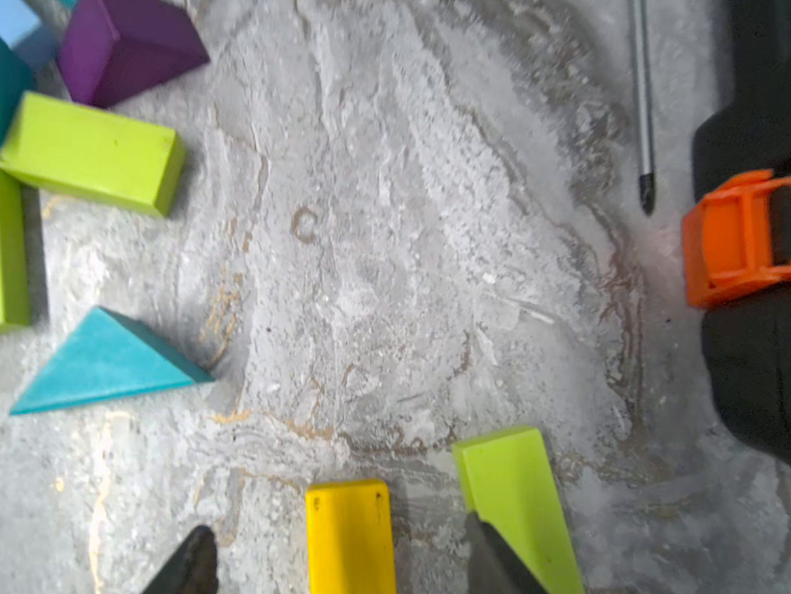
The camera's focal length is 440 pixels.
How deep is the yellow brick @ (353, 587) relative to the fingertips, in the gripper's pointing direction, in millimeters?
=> 28 mm
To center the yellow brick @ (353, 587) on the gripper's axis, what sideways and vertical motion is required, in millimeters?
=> right by 2 mm / down by 56 mm
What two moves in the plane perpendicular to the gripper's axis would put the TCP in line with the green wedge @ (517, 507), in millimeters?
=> right by 59 mm / down by 40 mm
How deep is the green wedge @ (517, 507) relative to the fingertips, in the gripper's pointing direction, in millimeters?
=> 45 mm
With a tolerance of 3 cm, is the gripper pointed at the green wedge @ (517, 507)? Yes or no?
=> no
